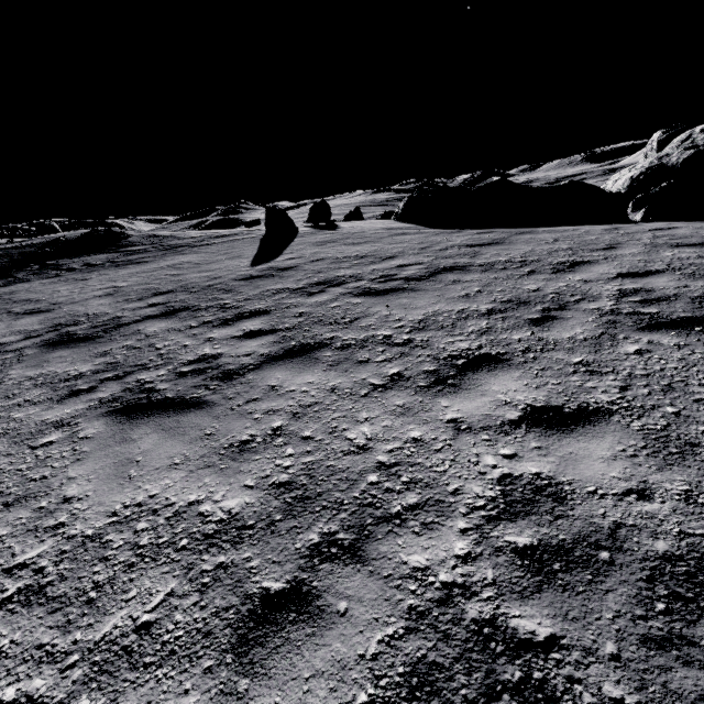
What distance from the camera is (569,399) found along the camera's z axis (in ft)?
9.43

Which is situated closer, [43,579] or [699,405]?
[43,579]

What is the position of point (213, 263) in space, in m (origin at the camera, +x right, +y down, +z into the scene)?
(-4.64, -2.97, 11.82)

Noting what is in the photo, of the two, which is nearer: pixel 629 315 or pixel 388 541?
pixel 388 541

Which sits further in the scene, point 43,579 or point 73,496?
point 73,496

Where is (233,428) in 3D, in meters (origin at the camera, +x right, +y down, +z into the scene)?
(-1.08, 0.70, 3.20)

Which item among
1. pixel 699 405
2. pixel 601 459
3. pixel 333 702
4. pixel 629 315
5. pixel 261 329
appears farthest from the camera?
pixel 261 329

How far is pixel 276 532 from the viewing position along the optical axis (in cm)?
214

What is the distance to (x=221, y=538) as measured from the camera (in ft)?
7.09

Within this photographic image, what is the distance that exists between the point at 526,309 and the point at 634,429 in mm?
2518

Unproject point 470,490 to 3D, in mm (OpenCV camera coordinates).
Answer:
(743, 868, 2213)

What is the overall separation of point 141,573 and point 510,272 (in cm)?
654

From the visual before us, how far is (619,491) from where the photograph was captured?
6.74 ft

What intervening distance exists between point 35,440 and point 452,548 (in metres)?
4.06

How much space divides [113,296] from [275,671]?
34.2 ft

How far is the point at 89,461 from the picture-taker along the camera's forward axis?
3.08 m

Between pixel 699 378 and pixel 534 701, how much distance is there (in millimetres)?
2876

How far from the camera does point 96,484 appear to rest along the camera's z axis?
9.14 ft

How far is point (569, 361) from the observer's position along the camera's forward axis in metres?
3.40

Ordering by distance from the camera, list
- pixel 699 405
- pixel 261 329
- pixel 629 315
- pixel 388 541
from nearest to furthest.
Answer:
1. pixel 388 541
2. pixel 699 405
3. pixel 629 315
4. pixel 261 329

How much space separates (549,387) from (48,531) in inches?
156

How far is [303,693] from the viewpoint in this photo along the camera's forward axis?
1.43 metres

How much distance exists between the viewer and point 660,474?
6.94ft
